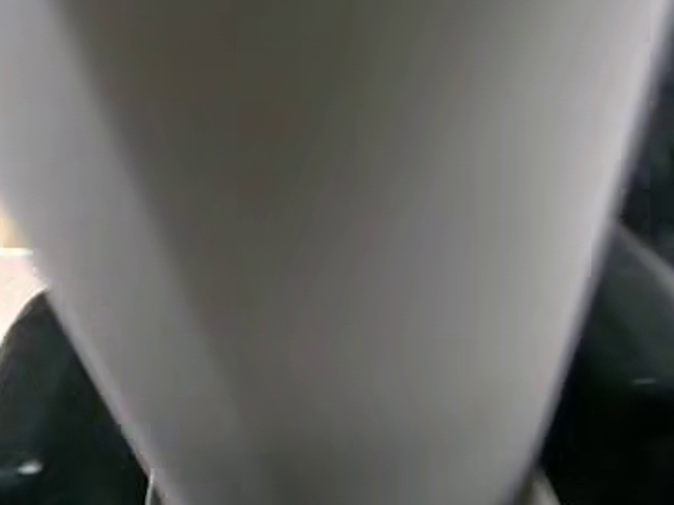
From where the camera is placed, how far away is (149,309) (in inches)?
2.48

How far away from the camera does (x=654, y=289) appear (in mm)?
71

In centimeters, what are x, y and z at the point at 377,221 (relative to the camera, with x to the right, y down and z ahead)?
(0.3, -0.3, 5.9)

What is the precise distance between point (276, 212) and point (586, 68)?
0.086 feet

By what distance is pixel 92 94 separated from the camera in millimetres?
51

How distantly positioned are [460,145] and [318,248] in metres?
0.013

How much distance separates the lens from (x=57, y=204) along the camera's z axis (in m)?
0.059

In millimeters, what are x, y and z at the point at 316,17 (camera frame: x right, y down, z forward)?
(-1, -16, 49)

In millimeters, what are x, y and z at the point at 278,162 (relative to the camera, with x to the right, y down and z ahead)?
(-4, -7, 55)

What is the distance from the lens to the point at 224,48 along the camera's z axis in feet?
0.161

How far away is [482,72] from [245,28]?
18 millimetres

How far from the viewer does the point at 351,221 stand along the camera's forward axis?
59mm

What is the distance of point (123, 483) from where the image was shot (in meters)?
0.067

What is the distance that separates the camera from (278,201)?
5.7 centimetres

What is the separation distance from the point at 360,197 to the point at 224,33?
17mm

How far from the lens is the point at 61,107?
0.052 meters
